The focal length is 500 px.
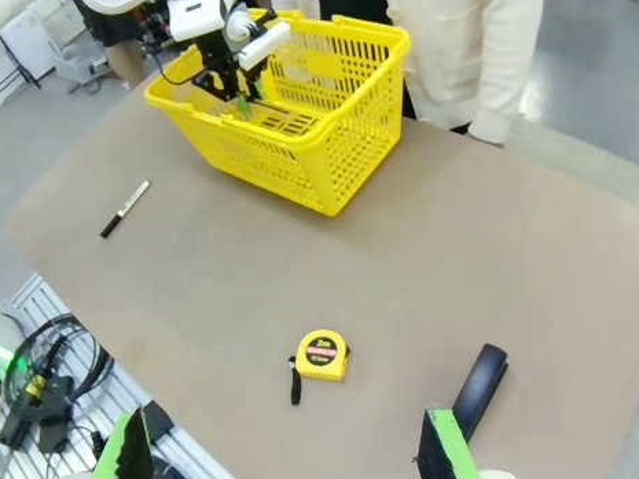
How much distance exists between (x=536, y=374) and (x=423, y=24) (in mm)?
533

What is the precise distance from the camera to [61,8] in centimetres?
344.8

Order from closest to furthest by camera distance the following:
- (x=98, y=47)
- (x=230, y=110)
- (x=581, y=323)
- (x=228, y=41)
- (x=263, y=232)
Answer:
(x=581, y=323) < (x=228, y=41) < (x=263, y=232) < (x=230, y=110) < (x=98, y=47)

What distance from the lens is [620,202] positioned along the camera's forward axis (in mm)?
620

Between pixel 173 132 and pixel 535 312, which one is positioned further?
pixel 173 132

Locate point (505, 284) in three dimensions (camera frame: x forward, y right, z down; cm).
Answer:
(59.7, 23.4, 5.5)

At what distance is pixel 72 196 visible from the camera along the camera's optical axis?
943 mm

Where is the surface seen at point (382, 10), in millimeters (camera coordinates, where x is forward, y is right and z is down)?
(762, 109, -378)

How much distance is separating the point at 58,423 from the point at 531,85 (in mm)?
2261

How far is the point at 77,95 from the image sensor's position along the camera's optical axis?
10.469 feet

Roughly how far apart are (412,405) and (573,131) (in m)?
1.81

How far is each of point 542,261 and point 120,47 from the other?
2.52 metres

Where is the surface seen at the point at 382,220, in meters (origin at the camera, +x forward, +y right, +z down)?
(0.703, 0.090, -0.028)

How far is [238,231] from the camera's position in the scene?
0.76 metres

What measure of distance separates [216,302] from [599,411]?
519 mm

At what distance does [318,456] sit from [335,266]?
25.7 cm

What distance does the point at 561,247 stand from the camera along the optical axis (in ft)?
1.99

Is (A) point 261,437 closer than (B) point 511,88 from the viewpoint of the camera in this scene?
Yes

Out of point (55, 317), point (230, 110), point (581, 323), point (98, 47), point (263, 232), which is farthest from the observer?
point (98, 47)

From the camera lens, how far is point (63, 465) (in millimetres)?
732

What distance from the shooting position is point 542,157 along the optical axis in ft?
6.10

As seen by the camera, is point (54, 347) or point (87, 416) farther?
point (54, 347)

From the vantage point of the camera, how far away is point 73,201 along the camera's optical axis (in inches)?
36.73
